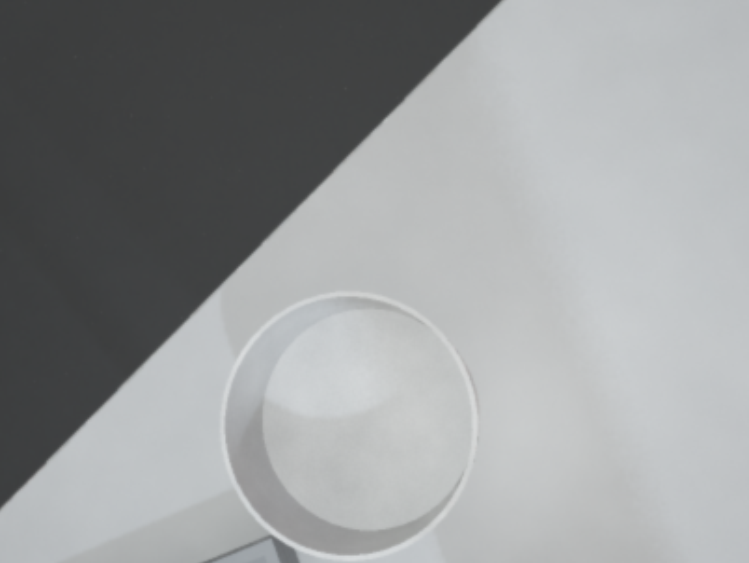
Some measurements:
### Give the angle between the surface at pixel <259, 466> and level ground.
89°

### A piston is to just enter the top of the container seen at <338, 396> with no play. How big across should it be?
8.4cm

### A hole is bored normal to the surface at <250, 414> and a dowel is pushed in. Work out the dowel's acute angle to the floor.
0°

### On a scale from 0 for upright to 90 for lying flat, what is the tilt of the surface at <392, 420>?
90°

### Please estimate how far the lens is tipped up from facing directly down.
16°

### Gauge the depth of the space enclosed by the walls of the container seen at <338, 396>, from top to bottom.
3.1cm

